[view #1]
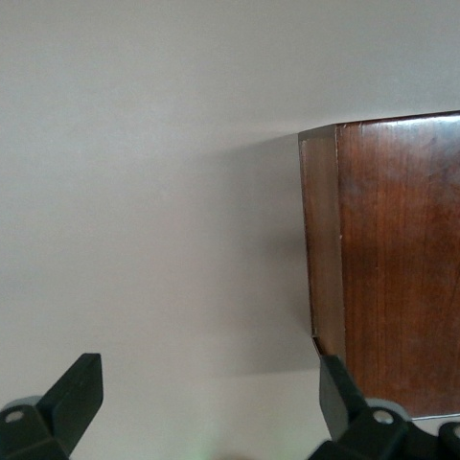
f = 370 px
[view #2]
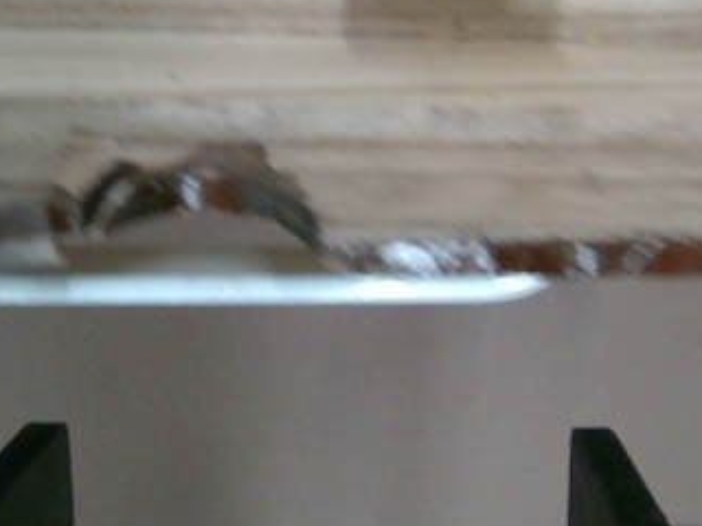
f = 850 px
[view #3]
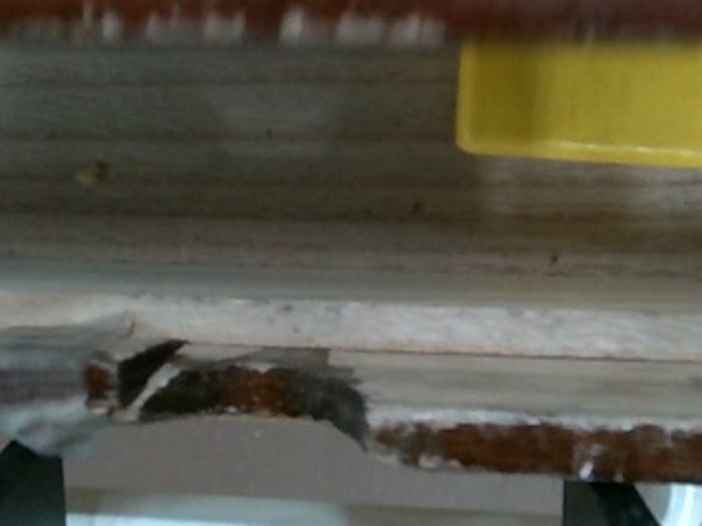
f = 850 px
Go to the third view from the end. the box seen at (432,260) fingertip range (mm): 314
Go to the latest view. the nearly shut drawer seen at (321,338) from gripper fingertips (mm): 59
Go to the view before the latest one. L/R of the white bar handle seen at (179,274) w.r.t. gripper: left
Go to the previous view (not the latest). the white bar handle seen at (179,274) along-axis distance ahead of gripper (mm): 17
